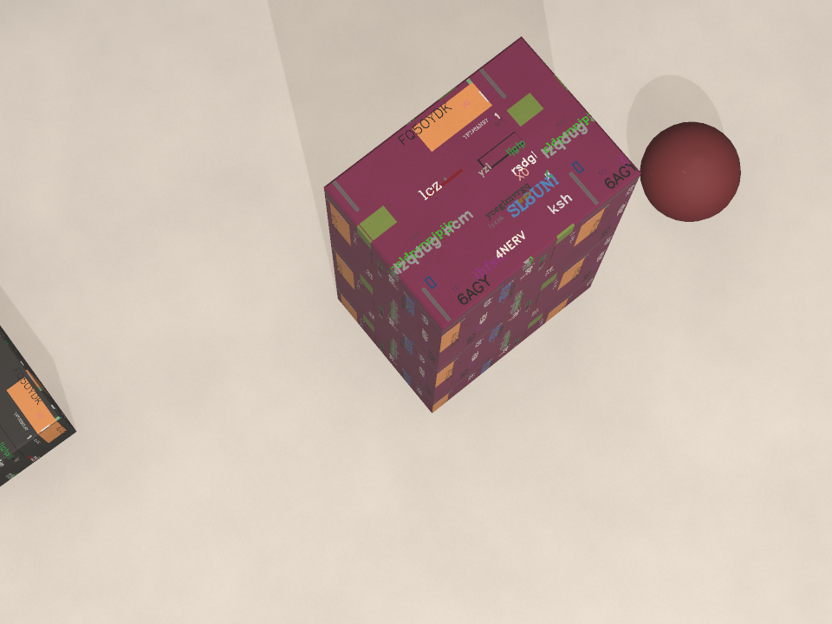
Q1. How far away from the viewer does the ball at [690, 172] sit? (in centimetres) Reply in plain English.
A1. It's about 73.0 cm away.

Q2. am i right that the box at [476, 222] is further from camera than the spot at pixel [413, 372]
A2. nope

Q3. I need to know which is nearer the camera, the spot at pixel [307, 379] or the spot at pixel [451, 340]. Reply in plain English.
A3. Going with the spot at pixel [451, 340].

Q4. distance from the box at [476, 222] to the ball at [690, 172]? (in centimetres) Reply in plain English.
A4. It's about 16.4 cm.

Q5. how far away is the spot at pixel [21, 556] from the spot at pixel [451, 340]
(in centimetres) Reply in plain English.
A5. 22.8 cm or so.

